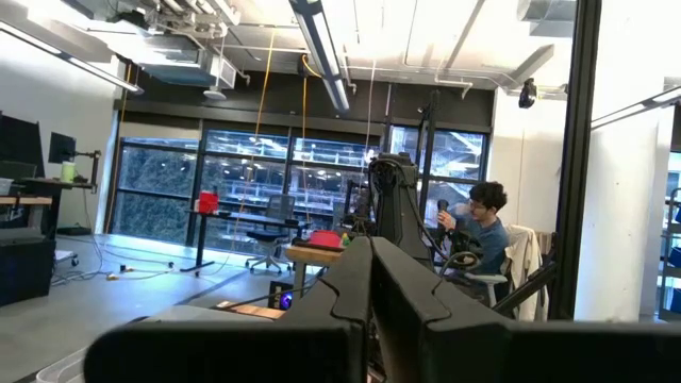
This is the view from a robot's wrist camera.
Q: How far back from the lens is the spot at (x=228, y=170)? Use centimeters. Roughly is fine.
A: 506
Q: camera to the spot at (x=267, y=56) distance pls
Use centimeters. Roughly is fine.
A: 463
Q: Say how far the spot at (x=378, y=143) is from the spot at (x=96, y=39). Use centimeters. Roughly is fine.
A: 385
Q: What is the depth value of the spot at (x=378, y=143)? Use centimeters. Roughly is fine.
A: 487
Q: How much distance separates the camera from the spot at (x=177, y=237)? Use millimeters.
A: 5056
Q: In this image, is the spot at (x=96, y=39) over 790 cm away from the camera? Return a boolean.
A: False
